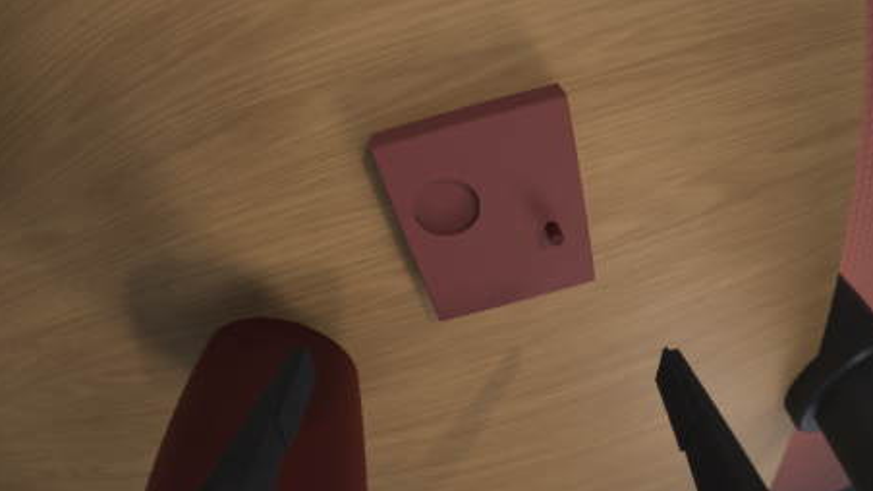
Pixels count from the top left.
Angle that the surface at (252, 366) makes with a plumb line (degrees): 5 degrees
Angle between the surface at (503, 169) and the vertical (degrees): 90 degrees
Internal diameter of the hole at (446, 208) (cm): 2.1 centimetres
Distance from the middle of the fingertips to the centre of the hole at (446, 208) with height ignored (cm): 1.3 centimetres
